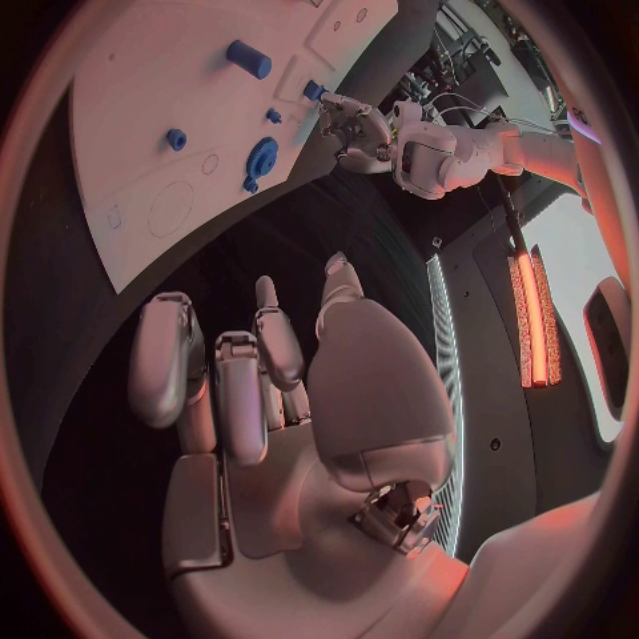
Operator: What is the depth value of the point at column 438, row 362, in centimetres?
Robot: 142.6 cm, roughly.
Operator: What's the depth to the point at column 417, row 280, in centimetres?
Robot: Its depth is about 176.9 cm.
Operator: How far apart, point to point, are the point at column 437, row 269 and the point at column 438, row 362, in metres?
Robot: That's roughly 1.170 m.
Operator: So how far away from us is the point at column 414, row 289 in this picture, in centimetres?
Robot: Close to 161.0 cm.
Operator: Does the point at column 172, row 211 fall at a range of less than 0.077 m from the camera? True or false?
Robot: False
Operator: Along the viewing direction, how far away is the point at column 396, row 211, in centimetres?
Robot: I'd estimate 216.2 cm.
